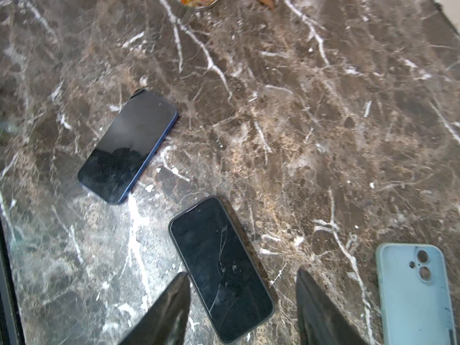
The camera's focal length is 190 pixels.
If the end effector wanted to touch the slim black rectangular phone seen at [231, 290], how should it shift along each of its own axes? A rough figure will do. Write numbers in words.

left: one centimetre; down: fourteen centimetres; forward: eight centimetres

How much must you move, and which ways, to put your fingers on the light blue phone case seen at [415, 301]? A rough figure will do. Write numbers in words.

right: twenty-one centimetres; down: fourteen centimetres; forward: eight centimetres

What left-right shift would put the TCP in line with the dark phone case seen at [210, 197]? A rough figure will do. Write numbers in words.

left: four centimetres

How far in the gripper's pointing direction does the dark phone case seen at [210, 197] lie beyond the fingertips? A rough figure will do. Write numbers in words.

fourteen centimetres

